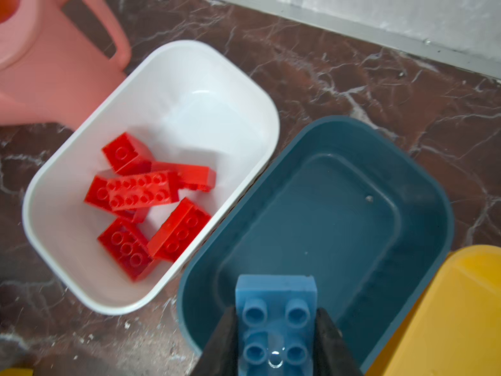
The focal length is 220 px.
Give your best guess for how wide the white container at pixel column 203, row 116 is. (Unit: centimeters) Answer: About 16.3 cm
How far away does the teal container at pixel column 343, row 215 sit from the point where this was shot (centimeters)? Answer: About 25.3 cm
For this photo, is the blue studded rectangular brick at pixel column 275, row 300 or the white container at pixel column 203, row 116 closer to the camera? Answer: The blue studded rectangular brick
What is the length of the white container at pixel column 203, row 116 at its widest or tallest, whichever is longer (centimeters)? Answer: About 24.5 cm
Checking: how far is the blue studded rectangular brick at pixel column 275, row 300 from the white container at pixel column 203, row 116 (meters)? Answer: About 0.251 m
